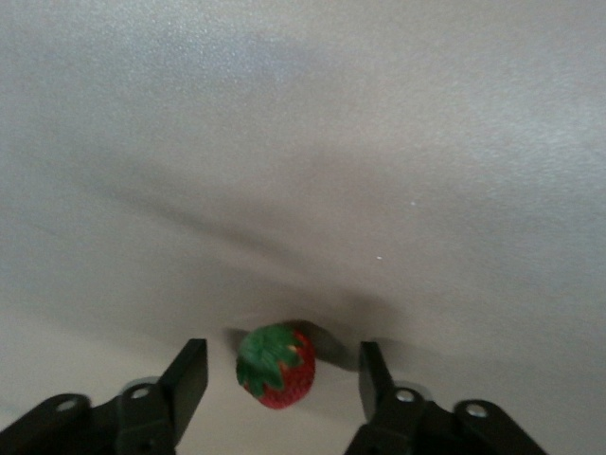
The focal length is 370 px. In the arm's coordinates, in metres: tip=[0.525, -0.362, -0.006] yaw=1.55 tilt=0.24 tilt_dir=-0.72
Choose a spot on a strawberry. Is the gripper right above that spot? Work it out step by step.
Strawberry: at (276, 355)
Spot straight below the gripper: (282, 370)
Gap right in the image ≈ 0.002 m
Gap up in the image ≈ 0.018 m
Image right, in the arm's axes = (cos(yaw), sin(yaw)) = (cos(1.55), sin(1.55)) = (0.021, 1.000)
Image up, in the arm's axes = (-sin(yaw), cos(yaw)) = (-1.000, 0.021)
Move = gap right × image right + gap up × image up = 0.002 × (0.021, 1.000) + 0.018 × (-1.000, 0.021) = (-0.018, 0.002) m
Target = tip + move = (0.525, -0.362) + (-0.018, 0.002) = (0.507, -0.360) m
Distance to move = √((-0.018)² + 0.002²) = 0.018 m
Lined up (within 0.02 m)? 0.018 < 0.02, so yes
